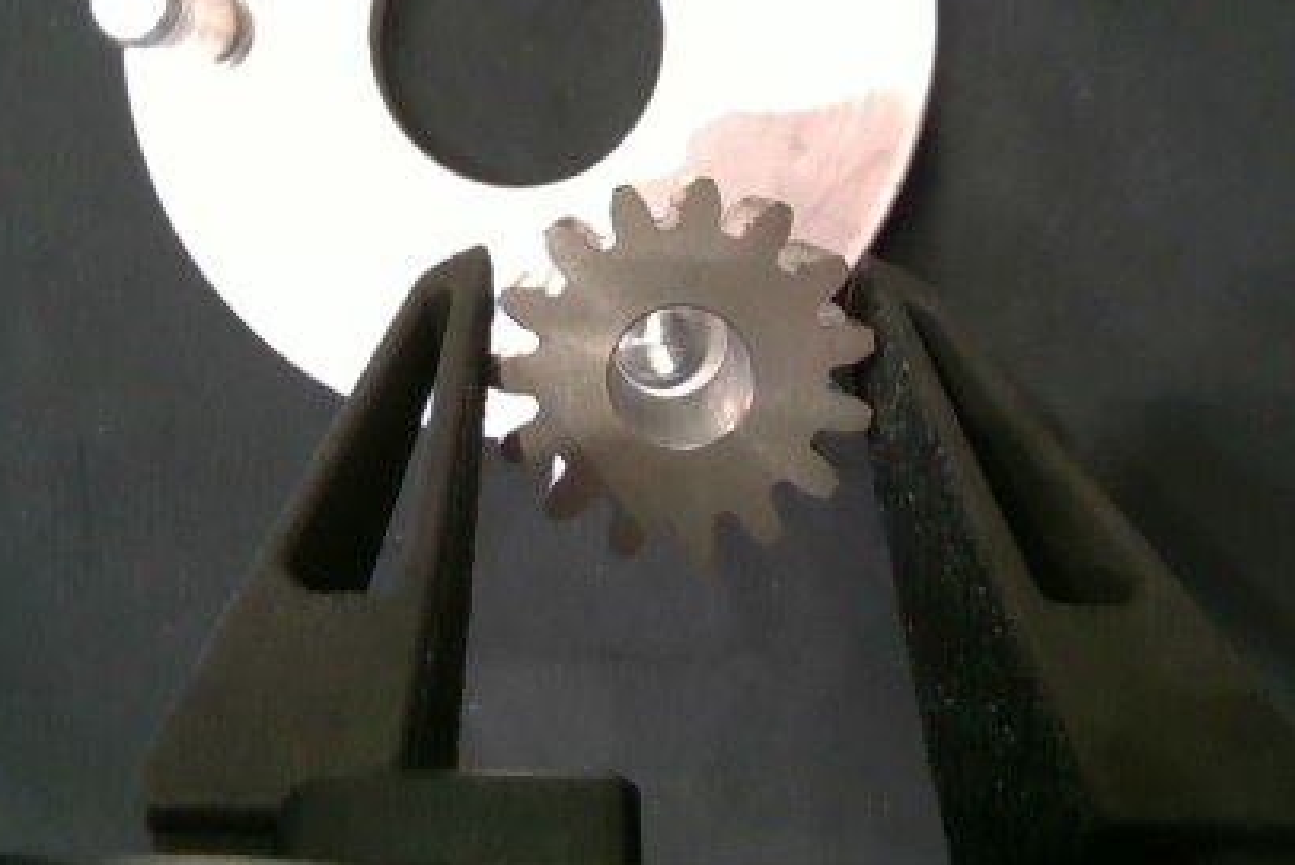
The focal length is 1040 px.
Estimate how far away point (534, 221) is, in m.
0.176
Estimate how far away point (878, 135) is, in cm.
16.9
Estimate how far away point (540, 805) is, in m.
0.061
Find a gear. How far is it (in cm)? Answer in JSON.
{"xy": [687, 445], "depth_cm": 10.8}
